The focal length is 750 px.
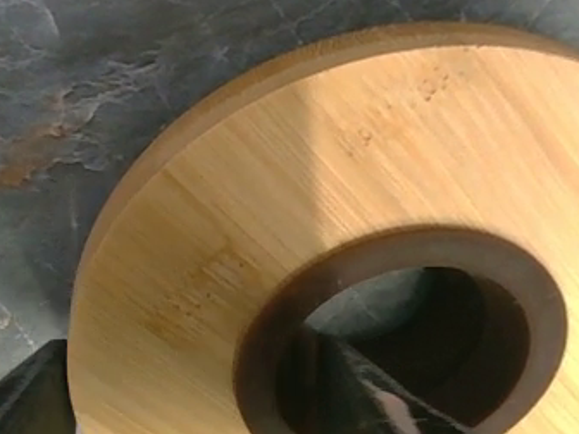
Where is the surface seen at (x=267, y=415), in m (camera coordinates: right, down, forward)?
(-0.004, 0.037, 0.137)

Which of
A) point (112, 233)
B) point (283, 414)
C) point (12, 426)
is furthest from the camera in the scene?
point (283, 414)

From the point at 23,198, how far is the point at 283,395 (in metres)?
0.061

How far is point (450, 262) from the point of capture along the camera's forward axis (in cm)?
12.6

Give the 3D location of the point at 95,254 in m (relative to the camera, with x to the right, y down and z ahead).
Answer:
(-0.031, 0.006, 0.115)

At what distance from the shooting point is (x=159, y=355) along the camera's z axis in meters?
0.126

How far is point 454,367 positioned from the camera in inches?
6.09

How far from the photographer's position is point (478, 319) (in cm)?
15.0

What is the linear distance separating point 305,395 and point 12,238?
0.064 metres

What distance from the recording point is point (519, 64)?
0.111m

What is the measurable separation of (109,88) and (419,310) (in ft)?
0.264

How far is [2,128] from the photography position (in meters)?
0.126

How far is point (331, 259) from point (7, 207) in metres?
0.061

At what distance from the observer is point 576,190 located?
12.4 centimetres

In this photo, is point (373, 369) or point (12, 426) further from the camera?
point (373, 369)

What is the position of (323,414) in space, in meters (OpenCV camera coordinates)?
(0.006, 0.035, 0.131)

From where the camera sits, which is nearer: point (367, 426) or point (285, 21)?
point (367, 426)

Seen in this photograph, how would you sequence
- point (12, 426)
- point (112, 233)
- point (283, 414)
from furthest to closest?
point (283, 414) → point (112, 233) → point (12, 426)

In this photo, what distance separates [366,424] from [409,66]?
5.0 centimetres

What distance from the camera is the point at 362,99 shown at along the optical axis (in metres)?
0.109

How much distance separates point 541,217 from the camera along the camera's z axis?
12.5cm

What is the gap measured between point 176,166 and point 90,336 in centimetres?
3.5

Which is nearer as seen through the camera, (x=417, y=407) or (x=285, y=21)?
(x=417, y=407)
